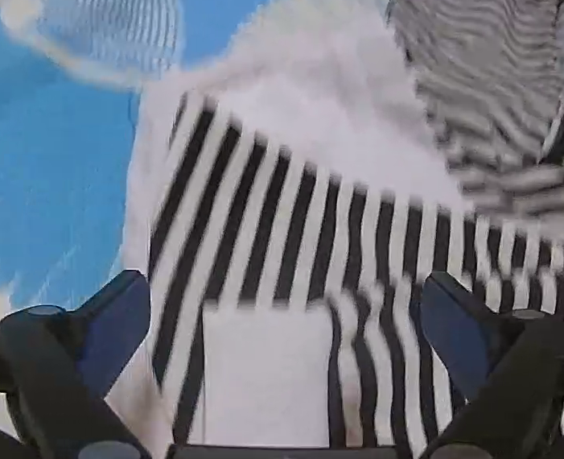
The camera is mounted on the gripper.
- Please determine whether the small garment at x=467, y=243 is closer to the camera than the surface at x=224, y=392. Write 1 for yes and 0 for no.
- 0
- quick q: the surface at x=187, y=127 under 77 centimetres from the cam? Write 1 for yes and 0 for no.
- 1
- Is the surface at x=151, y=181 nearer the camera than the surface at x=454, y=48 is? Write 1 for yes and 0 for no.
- 1
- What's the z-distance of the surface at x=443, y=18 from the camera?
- The distance from the camera to the surface at x=443, y=18 comes out to 40.4 centimetres.
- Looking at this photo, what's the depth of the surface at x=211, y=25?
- Looking through the camera, the surface at x=211, y=25 is about 37.4 centimetres away.
